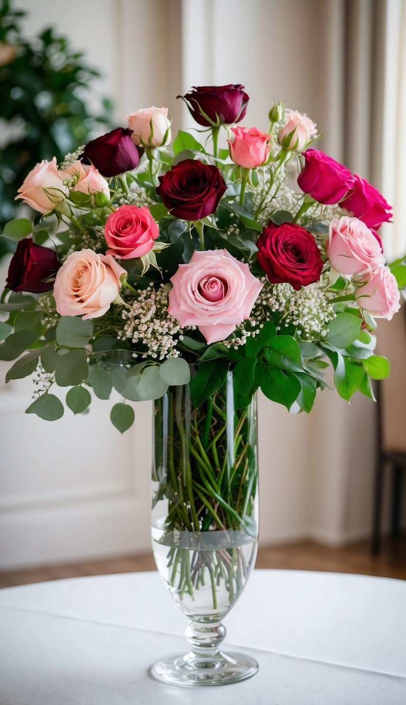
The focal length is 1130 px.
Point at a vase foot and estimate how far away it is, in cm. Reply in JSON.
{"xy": [204, 668], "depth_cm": 114.7}
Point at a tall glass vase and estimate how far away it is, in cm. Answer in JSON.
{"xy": [204, 524], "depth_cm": 112.6}
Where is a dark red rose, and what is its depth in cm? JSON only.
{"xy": [192, 190], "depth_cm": 105.8}
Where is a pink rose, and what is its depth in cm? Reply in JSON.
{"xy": [213, 293], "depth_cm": 103.8}
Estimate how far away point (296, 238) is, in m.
1.07
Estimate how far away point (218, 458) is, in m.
1.13
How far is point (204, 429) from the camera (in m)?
1.12
